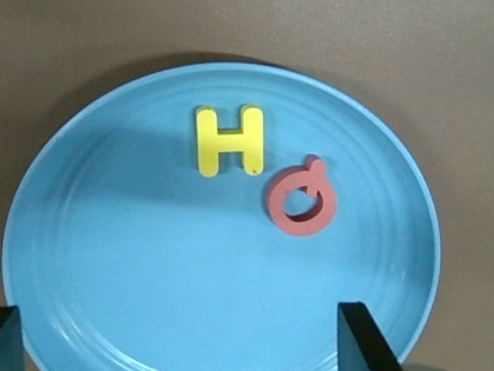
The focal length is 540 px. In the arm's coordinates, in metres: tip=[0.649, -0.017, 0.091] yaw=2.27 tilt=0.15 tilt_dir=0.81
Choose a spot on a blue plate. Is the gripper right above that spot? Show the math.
Blue plate: pixel (180, 317)
Spot straight below the gripper: (187, 193)
Error right in the image ≈ -0.004 m
Error up in the image ≈ -0.067 m
Image right, in the arm's axes = (cos(yaw), sin(yaw)) = (cos(2.27), sin(2.27)) = (-0.644, 0.765)
Image up, in the arm's axes = (-sin(yaw), cos(yaw)) = (-0.765, -0.644)
Move = error right × image right + error up × image up = -0.004 × (-0.644, 0.765) + (-0.067) × (-0.765, -0.644) = (0.054, 0.040) m
Target = tip + move = (0.649, -0.017) + (0.054, 0.040) = (0.703, 0.023) m
Distance to move = √(0.054² + 0.040²) = 0.067 m
Lined up (within 0.02 m)? 0.067 ≥ 0.02, so no
